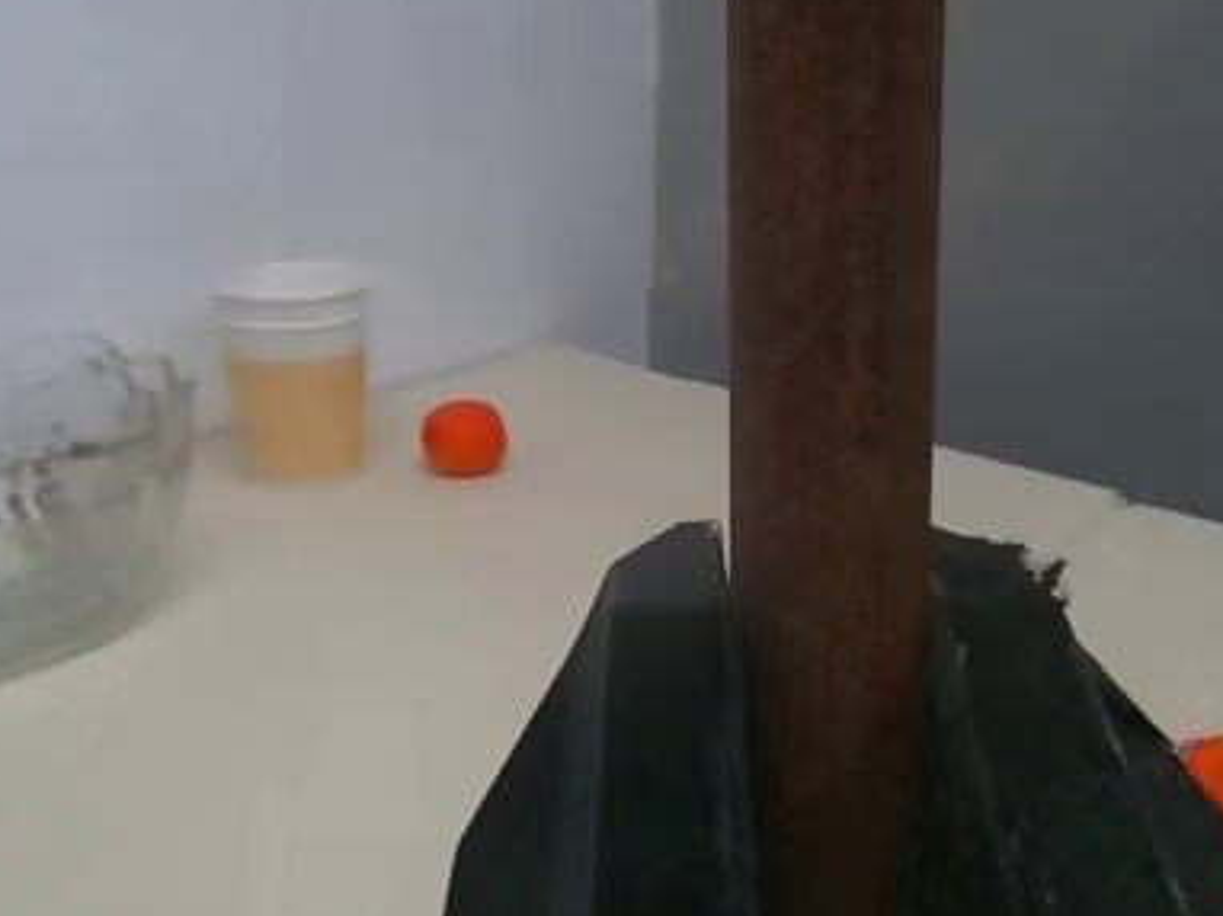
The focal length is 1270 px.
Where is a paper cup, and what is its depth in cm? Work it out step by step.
Position in the image: (289, 315)
Opposite edges: (228, 373), (366, 373)
Size in the image = 366 - 228 = 138 px
Actual size ≈ 6.3 cm
Depth = focal length · actual size / size in the image = 1270 · 6.3 / 138 = 58.0 cm
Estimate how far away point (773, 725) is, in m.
0.074
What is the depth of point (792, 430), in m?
0.071
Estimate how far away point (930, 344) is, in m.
0.073
